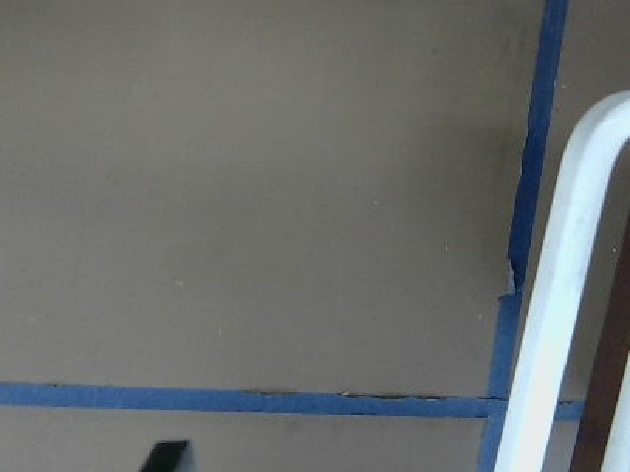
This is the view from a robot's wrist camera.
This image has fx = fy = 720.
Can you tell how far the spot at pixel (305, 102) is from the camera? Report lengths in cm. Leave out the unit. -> 28.3
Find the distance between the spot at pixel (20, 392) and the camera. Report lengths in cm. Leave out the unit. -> 30.9
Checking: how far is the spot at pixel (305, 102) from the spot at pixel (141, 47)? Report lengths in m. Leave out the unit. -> 0.066
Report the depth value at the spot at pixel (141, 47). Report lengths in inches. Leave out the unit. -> 10.8
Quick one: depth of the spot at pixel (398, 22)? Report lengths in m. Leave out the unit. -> 0.277
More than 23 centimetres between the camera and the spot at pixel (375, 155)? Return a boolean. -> true
